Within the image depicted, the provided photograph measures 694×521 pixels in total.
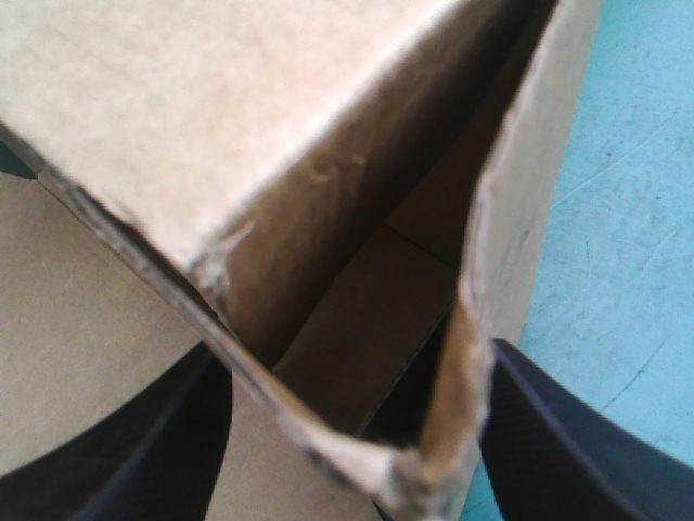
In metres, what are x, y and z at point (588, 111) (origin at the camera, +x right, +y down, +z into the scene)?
(0.126, -0.065, 0.282)

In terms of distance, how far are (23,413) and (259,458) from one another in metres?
0.123

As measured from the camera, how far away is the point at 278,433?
0.740 feet

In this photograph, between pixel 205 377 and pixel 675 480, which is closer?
pixel 675 480

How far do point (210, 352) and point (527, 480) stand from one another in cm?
6.4

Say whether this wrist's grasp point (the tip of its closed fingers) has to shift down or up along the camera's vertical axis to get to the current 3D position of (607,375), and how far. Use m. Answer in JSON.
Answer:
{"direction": "down", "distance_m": 0.025}

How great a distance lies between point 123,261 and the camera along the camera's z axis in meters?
0.287

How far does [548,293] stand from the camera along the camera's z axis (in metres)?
0.240

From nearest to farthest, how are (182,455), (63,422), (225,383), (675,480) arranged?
1. (675,480)
2. (182,455)
3. (225,383)
4. (63,422)

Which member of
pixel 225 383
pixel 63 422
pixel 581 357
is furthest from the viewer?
pixel 63 422

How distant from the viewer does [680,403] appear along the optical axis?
0.690 feet

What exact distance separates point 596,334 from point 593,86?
0.138 meters

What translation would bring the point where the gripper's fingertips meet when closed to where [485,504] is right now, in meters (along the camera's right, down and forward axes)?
(0.051, 0.070, 0.083)

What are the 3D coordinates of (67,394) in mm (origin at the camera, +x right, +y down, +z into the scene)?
(-132, 76, 257)

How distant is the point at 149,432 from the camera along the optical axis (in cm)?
8.0

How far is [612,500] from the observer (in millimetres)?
63

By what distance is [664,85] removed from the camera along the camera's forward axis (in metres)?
0.281

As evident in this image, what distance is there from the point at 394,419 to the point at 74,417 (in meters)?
0.148

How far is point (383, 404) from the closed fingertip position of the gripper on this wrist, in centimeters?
11.2

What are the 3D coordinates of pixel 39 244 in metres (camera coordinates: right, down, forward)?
(-0.172, 0.005, 0.304)

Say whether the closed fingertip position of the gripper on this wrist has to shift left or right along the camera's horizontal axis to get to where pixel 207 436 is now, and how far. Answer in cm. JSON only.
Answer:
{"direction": "left", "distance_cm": 2.8}

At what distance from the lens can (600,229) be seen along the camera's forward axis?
0.822 ft

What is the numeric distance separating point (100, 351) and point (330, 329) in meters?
0.115

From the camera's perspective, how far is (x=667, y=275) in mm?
235

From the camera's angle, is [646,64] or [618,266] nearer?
[618,266]

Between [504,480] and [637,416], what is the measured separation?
138 mm

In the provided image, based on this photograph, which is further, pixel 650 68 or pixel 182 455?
pixel 650 68
